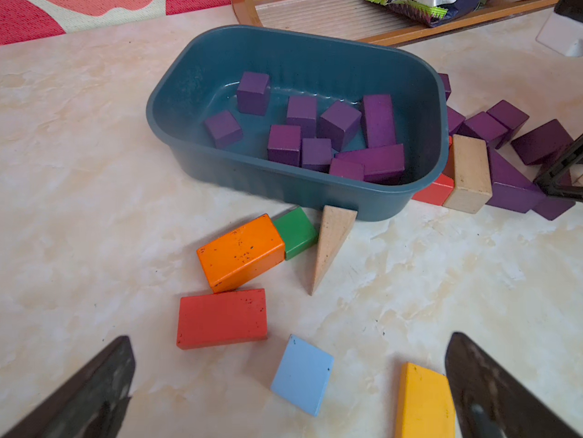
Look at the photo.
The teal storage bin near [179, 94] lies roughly 10.1in from the fingertips.
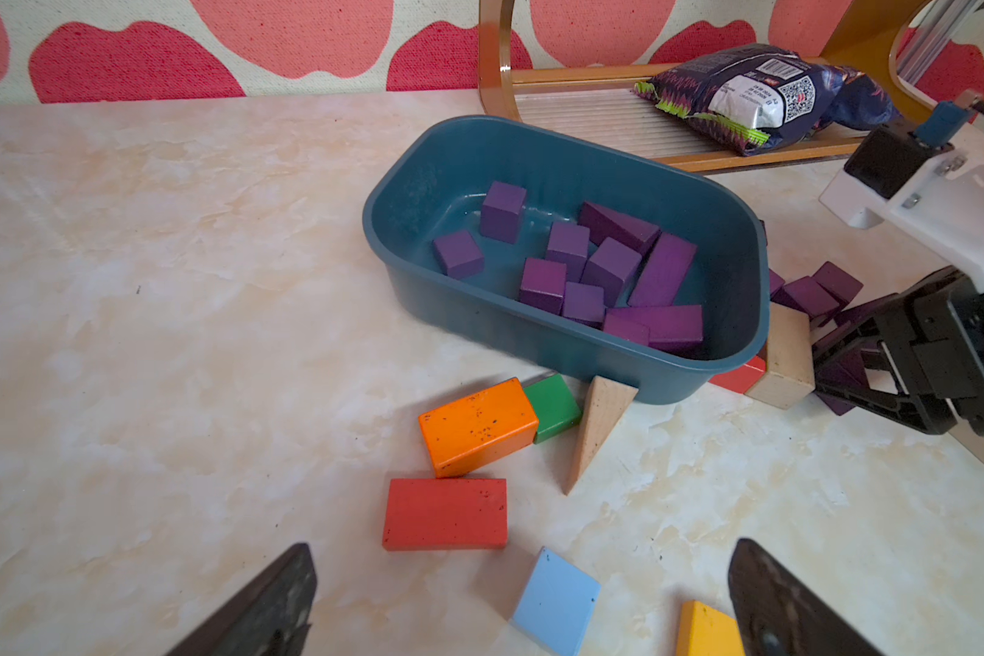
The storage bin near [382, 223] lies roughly 8.4in from the fingertips.
